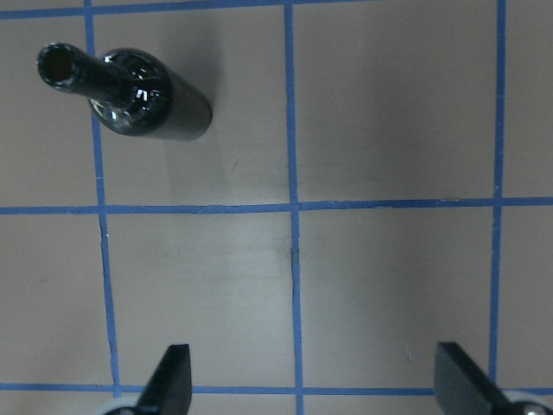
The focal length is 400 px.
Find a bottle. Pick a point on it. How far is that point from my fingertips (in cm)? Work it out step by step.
Where the fingertips would meet: at (309, 352), depth: about 16.0 cm
Bottle: at (135, 95), depth: about 30.3 cm
Ahead = object depth - fingertip depth = 30.3 - 16.0 = 14.3 cm
Right of the fingertips: about -12.2 cm
Down from the fingertips: about -14.3 cm
Total distance = sqrt(ahead^2 + right^2 + down^2) = sqrt(14.3^2 + (-12.2)^2 + (-14.3)^2) = 23.6 cm
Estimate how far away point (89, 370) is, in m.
0.53
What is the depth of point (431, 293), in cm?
49.0
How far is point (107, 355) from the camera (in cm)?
52.3
